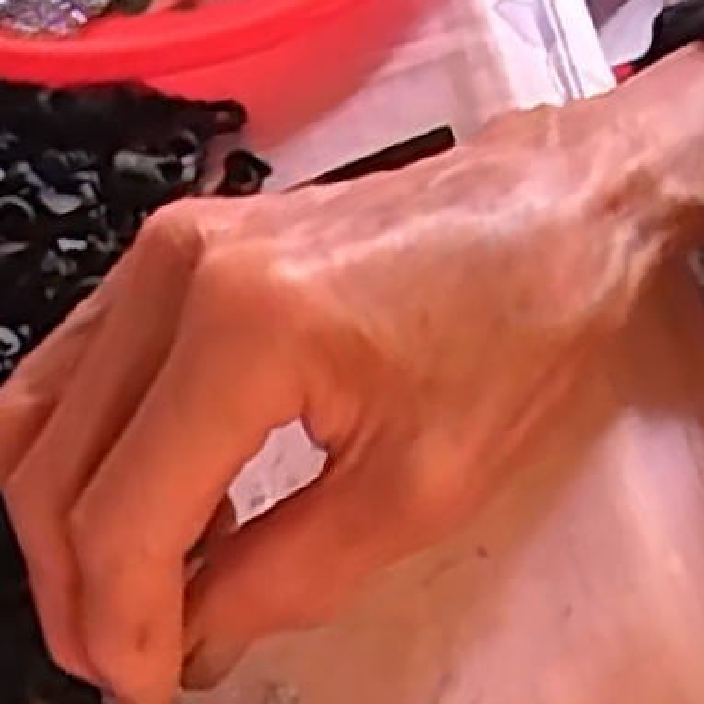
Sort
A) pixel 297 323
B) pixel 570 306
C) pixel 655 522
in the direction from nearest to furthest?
pixel 297 323 < pixel 570 306 < pixel 655 522

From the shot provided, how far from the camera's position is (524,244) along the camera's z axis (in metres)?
0.246

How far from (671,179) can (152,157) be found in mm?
141

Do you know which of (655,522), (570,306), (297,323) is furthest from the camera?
(655,522)

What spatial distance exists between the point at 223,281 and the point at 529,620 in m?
0.111

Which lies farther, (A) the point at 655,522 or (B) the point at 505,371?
(A) the point at 655,522

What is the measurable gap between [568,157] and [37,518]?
0.117 metres

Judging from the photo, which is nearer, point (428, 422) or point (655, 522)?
point (428, 422)

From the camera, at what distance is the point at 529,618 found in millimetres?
295

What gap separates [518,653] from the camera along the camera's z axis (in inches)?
11.47

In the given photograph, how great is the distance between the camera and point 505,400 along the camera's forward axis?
244 mm

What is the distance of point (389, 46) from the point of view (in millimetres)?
379

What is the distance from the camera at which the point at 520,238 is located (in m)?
0.246

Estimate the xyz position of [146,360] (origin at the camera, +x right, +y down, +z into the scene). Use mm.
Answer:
(-34, 1, 236)

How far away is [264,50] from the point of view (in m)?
0.366

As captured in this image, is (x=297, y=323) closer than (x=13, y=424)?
Yes

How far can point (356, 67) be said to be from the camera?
14.91 inches

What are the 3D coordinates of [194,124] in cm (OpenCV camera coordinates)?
(-4.2, -6.0, 37.4)

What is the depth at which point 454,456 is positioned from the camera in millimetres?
242

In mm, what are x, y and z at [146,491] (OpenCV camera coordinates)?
(-33, 22, 229)

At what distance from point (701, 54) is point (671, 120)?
0.164 feet

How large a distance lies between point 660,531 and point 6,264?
15.7 centimetres

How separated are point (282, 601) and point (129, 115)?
0.538 ft
